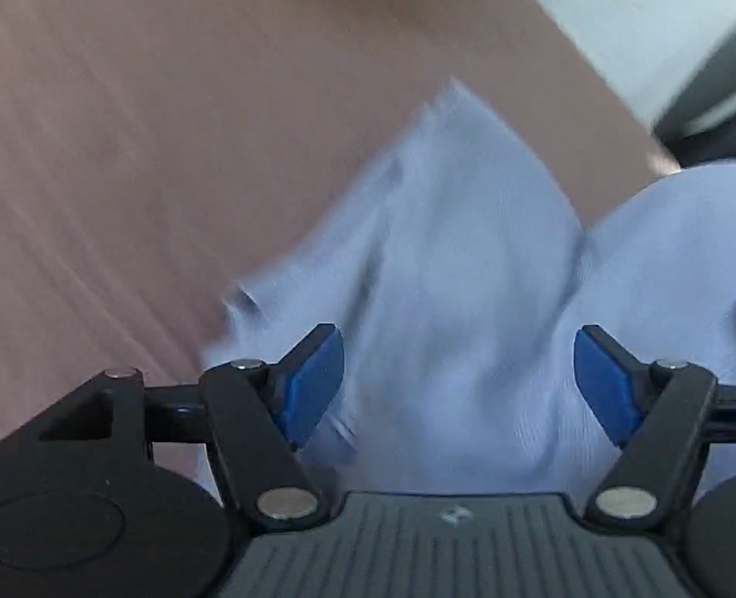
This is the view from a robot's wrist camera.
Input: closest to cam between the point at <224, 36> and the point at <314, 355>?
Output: the point at <314, 355>
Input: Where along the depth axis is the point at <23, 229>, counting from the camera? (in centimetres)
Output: 15.9 centimetres
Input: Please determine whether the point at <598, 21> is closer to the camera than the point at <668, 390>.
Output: nope
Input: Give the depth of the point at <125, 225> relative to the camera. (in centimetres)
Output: 18.5 centimetres
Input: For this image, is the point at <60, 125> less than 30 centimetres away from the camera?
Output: yep
